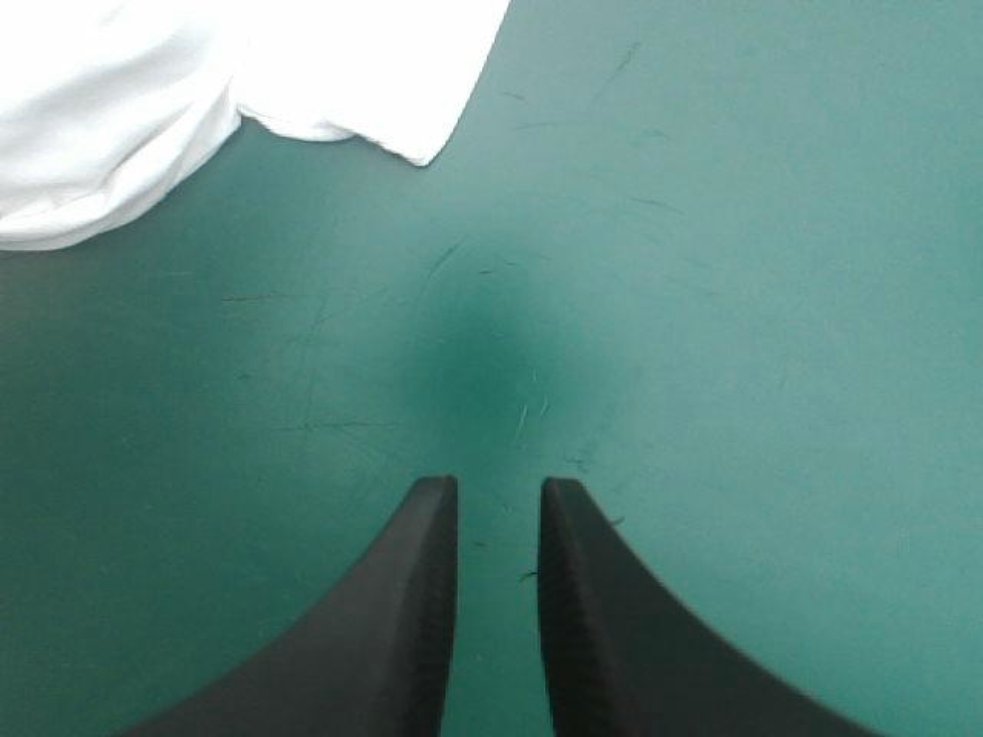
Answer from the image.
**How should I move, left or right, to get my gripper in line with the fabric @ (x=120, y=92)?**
It's left for the fabric @ (x=120, y=92).

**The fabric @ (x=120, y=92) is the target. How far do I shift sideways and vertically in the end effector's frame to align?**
You'd move 4.2in left and 2.4in up.

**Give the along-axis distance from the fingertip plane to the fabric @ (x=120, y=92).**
4.9in ahead.

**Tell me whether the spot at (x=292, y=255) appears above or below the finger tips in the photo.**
In the photo, the spot at (x=292, y=255) is above the finger tips.

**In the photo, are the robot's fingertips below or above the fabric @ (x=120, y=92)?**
In the photo, the robot's fingertips are below the fabric @ (x=120, y=92).

